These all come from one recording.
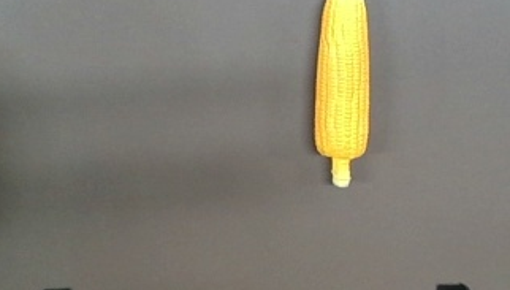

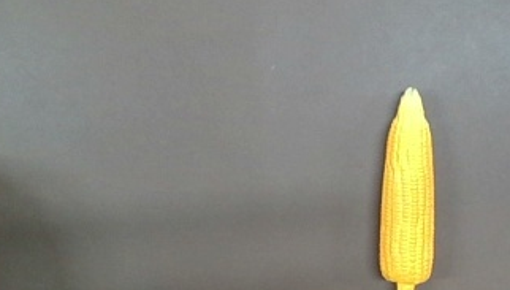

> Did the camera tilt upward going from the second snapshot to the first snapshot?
no
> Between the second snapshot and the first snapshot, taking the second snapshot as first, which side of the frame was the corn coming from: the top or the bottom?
the bottom
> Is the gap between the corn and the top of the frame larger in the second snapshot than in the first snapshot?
yes
